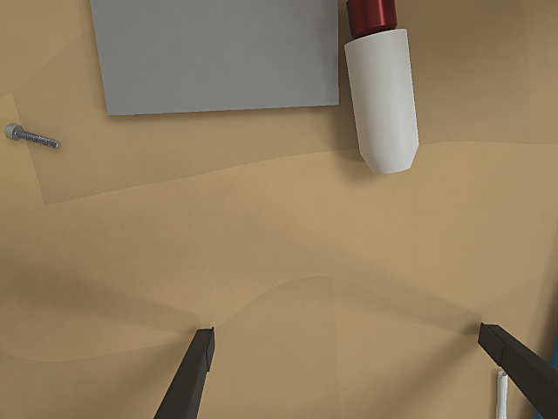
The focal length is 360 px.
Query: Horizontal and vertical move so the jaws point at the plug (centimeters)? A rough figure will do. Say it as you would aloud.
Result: Right by zero centimetres and up by nine centimetres
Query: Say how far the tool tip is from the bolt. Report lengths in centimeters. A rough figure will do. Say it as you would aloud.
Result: Fourteen centimetres
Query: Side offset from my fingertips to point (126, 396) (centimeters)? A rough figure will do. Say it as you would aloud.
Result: Left by nine centimetres
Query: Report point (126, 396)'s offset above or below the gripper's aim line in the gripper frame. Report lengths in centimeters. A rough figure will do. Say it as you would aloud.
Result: Down by three centimetres
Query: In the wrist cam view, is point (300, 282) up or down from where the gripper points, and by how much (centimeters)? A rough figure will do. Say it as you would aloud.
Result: Up by two centimetres
